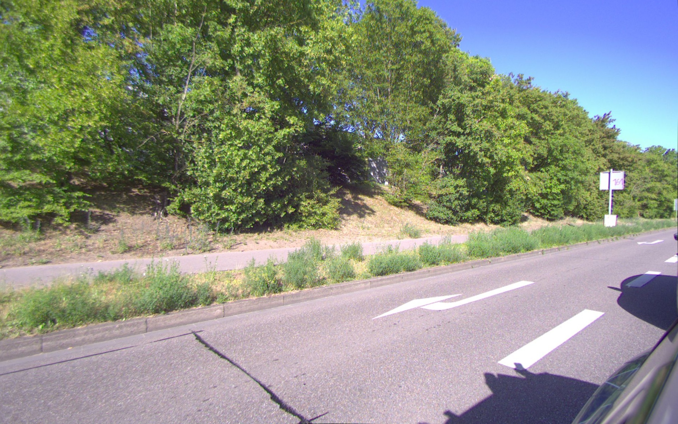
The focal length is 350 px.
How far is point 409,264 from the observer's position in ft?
25.8

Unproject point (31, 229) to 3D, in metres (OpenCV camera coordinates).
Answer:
(-6.91, 0.48, 7.99)

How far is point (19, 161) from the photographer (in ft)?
28.5

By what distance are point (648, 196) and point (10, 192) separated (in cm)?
7580

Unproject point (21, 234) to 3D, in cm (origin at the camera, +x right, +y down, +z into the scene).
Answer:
(-690, 57, 772)

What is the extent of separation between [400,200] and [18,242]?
49.8 ft

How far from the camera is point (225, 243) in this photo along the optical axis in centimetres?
967

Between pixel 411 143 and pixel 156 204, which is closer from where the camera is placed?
pixel 156 204

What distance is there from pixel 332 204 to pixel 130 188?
22.3 feet

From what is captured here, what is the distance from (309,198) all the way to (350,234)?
1997 millimetres

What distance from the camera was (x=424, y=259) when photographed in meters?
8.71

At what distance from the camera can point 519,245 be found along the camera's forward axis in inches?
453

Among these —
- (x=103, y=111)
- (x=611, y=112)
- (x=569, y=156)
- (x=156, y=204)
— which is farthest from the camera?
(x=611, y=112)

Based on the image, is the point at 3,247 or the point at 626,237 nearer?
the point at 3,247

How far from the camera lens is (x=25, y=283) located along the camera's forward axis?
523 cm

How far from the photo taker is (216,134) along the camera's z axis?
9173 mm

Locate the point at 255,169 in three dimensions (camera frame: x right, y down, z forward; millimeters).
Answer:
(-2302, -1088, 10163)

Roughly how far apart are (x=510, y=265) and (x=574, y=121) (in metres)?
24.1

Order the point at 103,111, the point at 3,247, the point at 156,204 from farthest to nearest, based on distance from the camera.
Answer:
the point at 156,204, the point at 103,111, the point at 3,247

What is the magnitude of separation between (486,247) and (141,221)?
9781 millimetres

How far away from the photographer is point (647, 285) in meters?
7.19

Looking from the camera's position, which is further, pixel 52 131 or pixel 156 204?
pixel 156 204

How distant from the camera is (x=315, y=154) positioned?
1508cm
